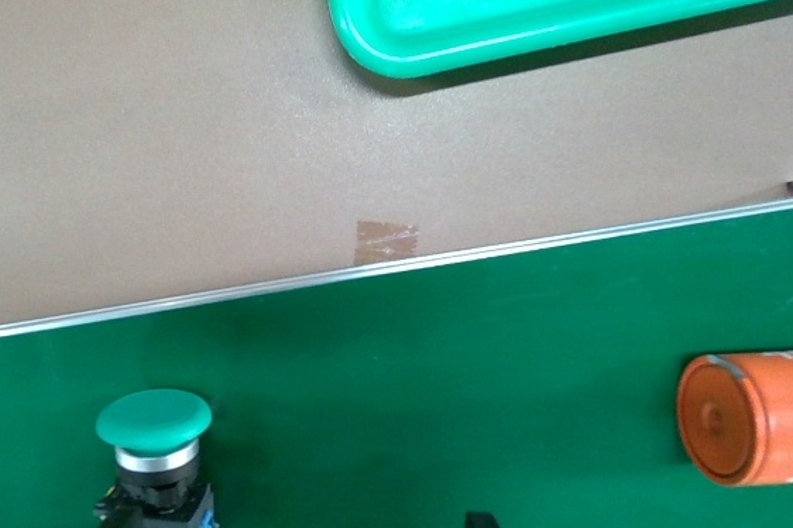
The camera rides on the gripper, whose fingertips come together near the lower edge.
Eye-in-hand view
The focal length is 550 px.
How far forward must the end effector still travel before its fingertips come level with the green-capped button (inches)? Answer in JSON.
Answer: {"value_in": 1.2}
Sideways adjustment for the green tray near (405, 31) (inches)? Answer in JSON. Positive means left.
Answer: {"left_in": -1.5}
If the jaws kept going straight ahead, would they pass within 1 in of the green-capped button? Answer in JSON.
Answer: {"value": false}
